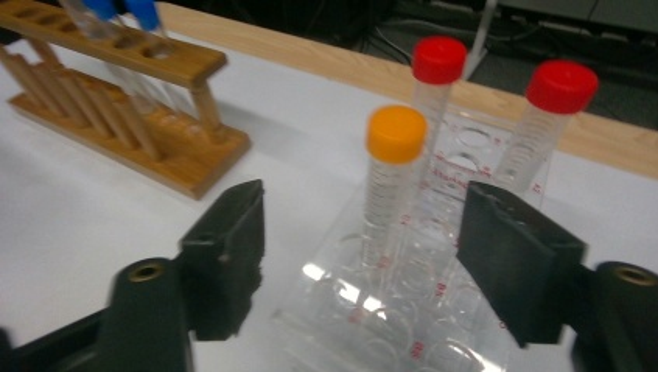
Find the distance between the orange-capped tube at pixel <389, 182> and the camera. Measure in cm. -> 12.9
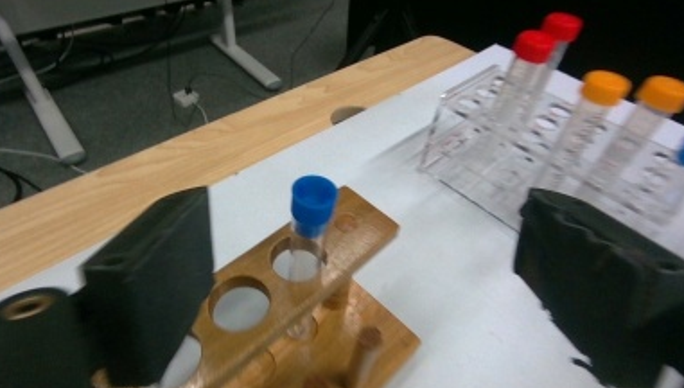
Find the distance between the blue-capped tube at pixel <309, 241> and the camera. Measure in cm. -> 14.6
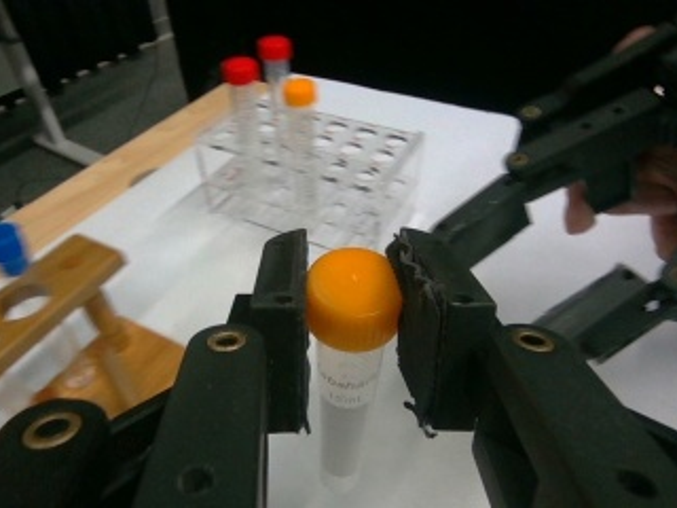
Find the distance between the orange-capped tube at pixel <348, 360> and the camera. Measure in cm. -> 10.1
